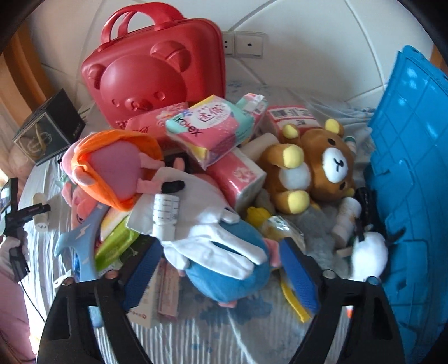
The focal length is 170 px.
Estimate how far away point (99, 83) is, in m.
0.226
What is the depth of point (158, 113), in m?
0.258
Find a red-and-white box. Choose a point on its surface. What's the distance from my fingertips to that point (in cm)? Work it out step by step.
Where the fingertips would meet: at (222, 237), depth ≈ 12.9 cm
Red-and-white box: at (238, 177), depth ≈ 20.0 cm
Forward = object depth − fingertip depth = 20.0 − 12.9 = 7.1 cm
Right of the fingertips ≈ 2.0 cm
Down from the fingertips ≈ -5.1 cm
Distance = √(forward² + right² + down²) = √(7.1² + 2.0² + (-5.1)²) = 9.0 cm
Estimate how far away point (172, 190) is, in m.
0.183
